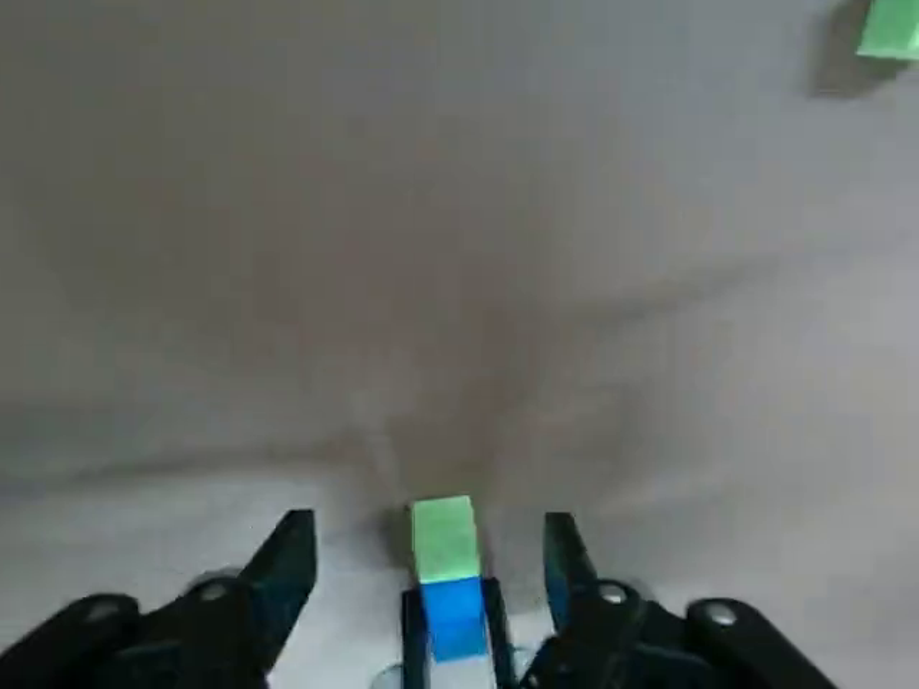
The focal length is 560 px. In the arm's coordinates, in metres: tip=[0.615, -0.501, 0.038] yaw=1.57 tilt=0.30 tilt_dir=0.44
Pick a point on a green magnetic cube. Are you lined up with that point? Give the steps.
Green magnetic cube: at (442, 537)
Spot straight below the gripper: (425, 461)
Gap right in the picture ≈ 0.004 m
Gap up in the picture ≈ -0.020 m
Picture right, in the arm's axes = (cos(yaw), sin(yaw)) = (cos(1.57), sin(1.57)) = (0.001, 1.000)
Picture up, in the arm's axes = (-sin(yaw), cos(yaw)) = (-1.000, 0.001)
Move = gap right × picture right + gap up × picture up = 0.004 × (0.001, 1.000) + (-0.020) × (-1.000, 0.001) = (0.020, 0.004) m
Goal = tip + move = (0.615, -0.501) + (0.020, 0.004) = (0.635, -0.497) m
Length of the move = √(0.020² + 0.004²) = 0.02040 m
Lined up (within 0.02 m)? 0.02040 ≥ 0.02, so no
